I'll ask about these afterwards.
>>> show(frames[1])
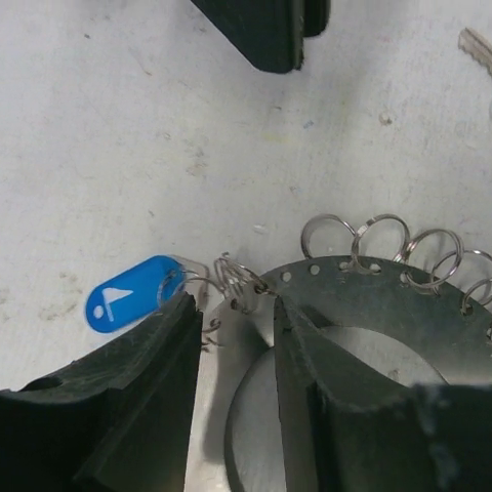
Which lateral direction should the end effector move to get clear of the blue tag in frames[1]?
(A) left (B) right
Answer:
B
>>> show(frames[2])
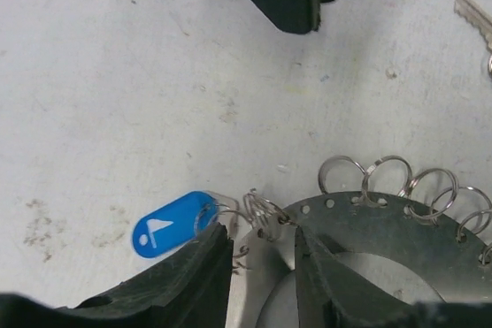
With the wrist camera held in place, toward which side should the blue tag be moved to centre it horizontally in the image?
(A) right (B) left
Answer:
A
